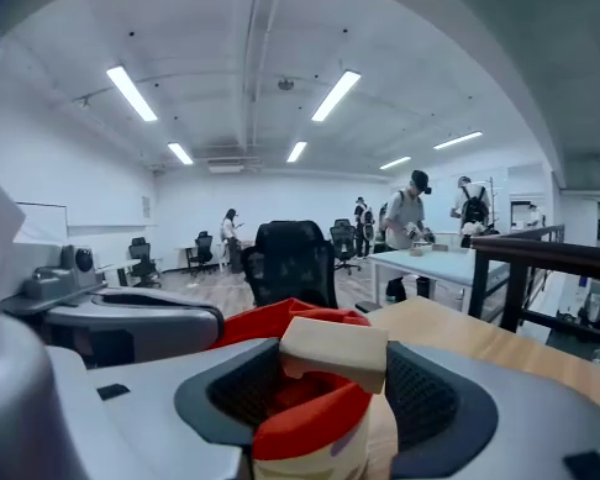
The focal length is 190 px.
Query: What's the distance between the beige block seen at (x=332, y=347) and the spot at pixel (x=203, y=227)?
Result: 6.03 meters
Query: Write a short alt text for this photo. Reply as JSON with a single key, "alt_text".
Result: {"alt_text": "Wide-angle view from a gripper holding a pale block and red material, with people and chairs in a bright room behind."}
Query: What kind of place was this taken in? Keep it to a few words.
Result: A large office-like workspace
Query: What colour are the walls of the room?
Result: The walls are white.
Query: Find the depth of the beige block seen at (x=332, y=347).
Result: 0.09 meters
Query: what is distance of the spot at pixel (x=489, y=330) to the camera
Result: 0.34 meters
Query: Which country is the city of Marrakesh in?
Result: Marrakesh is in Morocco.
